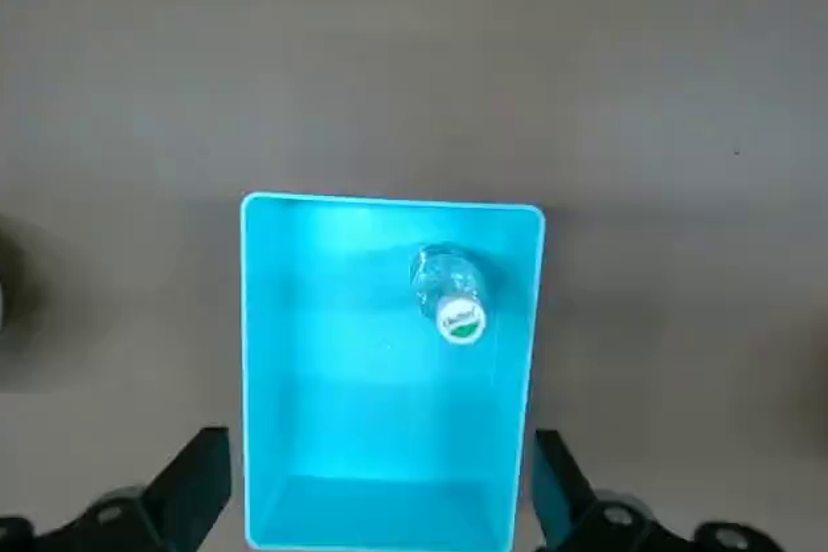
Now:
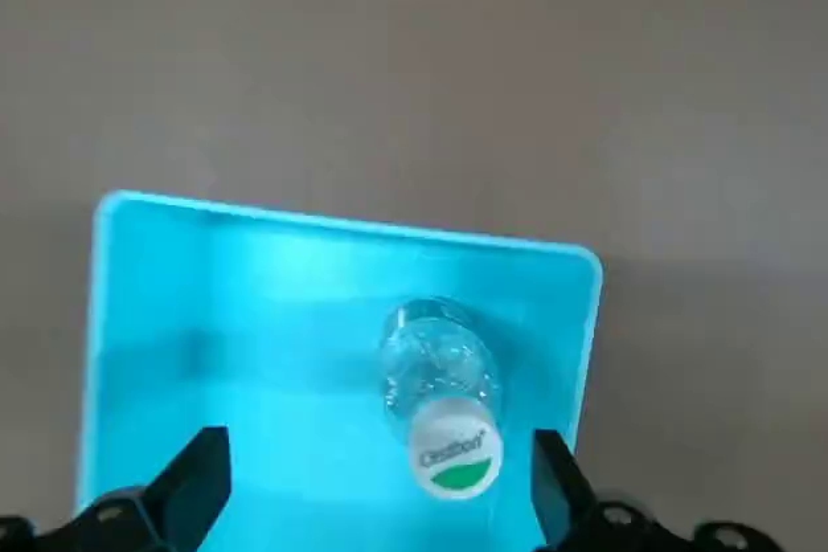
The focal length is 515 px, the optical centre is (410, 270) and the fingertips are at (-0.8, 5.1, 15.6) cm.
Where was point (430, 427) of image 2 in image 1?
[447, 307]
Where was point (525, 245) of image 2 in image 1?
[496, 206]
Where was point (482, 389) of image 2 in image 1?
[474, 290]
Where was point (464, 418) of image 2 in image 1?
[465, 302]
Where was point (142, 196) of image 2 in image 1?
[265, 194]
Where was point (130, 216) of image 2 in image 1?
[256, 207]
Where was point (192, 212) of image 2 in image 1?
[289, 201]
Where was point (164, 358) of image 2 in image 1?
[279, 296]
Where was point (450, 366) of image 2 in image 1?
[456, 281]
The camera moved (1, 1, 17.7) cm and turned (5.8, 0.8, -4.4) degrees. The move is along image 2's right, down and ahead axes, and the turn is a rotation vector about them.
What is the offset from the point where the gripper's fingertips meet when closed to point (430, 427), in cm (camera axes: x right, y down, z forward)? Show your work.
In image 1: (447, 307)
Lens distortion: small
Corrected for the turn = (447, 307) rotated by (-5.8, -0.8, 4.4) degrees = (435, 362)
Shift in y = 362 - 427 = -65 px
Pixels from centre = 362 - 270 = 92 px
Depth = (focal length * move down - pixels from centre * move ahead) / shift = (515 * 1 - 92 * 17.7) / (-65) = (515 - 1628.4) / (-65) = -1113.4 / (-65) = 17.1 cm
Right of the camera = (x - centre x) * depth / focal length = (430 - 410) * 17.1 / 515 = 0.7 cm
Down from the camera = (y - centre y) * depth / focal length = (427 - 270) * 17.1 / 515 = 5.2 cm
From the fingertips = (right, down, depth) - fingertips = (0.7, 5.2, 17.1) - (-0.8, 5.1, 15.6) = (1.5, 0.1, 1.5) cm
If I closed now, would that point be between the fingertips? no
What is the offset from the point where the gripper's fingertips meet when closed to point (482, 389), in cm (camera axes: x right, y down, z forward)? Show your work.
In image 1: (474, 290)
Lens distortion: small
Corrected for the turn = (474, 290) rotated by (-5.8, -0.8, 4.4) degrees = (464, 347)
Shift in y = 347 - 389 = -42 px
Pixels from centre = 347 - 270 = 77 px
Depth = (focal length * move down - pixels from centre * move ahead) / shift = (515 * 1 - 77 * 17.7) / (-42) = (515 - 1362.9) / (-42) = -847.9 / (-42) = 20.2 cm
Right of the camera = (x - centre x) * depth / focal length = (482 - 410) * 20.2 / 515 = 2.8 cm
Down from the camera = (y - centre y) * depth / focal length = (389 - 270) * 20.2 / 515 = 4.7 cm
From the fingertips = (right, down, depth) - fingertips = (2.8, 4.7, 20.2) - (-0.8, 5.1, 15.6) = (3.6, -0.4, 4.6) cm
If I closed now, would that point be between the fingertips? no
